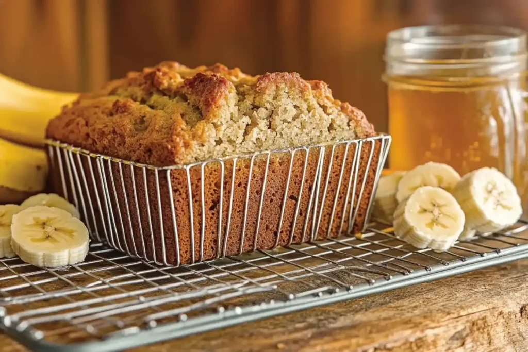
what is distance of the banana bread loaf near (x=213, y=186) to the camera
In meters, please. 0.478 m
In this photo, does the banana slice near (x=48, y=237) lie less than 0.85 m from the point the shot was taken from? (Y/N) Y
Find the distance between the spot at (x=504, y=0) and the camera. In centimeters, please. 69.5 cm
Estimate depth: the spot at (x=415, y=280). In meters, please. 0.460 m
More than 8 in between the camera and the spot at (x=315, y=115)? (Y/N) Y
